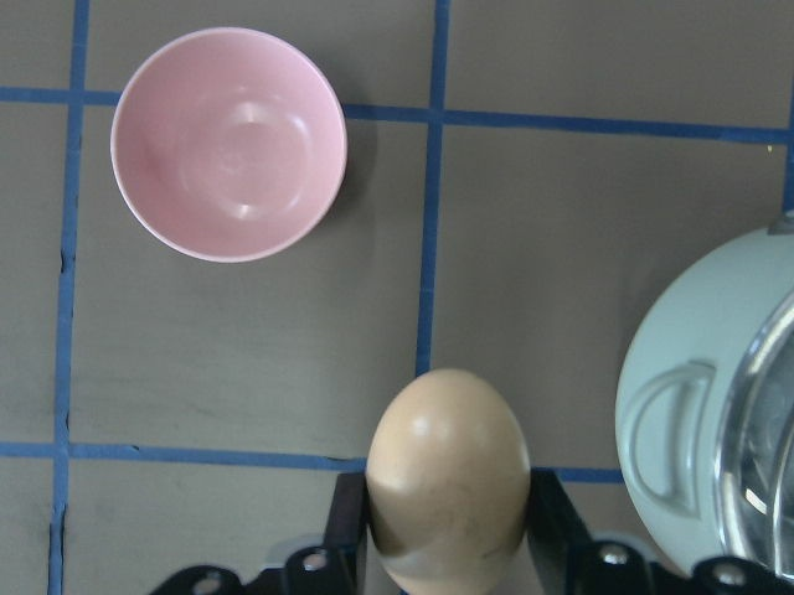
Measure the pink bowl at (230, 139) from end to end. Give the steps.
Physical size ≈ 13.5 cm
Endpoints: (111, 144), (345, 144)
Size in pixels = 345 - 111 = 234 px
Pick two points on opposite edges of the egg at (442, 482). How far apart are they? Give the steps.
Physical size ≈ 4.1 cm
Endpoints: (366, 482), (529, 482)
Size in pixels = 529 - 366 = 163 px
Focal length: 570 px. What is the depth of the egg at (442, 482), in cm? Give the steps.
Distance from the camera = focal length · physical size / size in pixels = 570 · 4.1 / 163 = 14.3 cm
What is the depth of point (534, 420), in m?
0.387
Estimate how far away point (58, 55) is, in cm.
37.8
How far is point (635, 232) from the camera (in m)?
0.384
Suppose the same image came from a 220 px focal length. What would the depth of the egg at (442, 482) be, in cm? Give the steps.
Distance from the camera = focal length · physical size / size in pixels = 220 · 4.1 / 163 = 5.5 cm
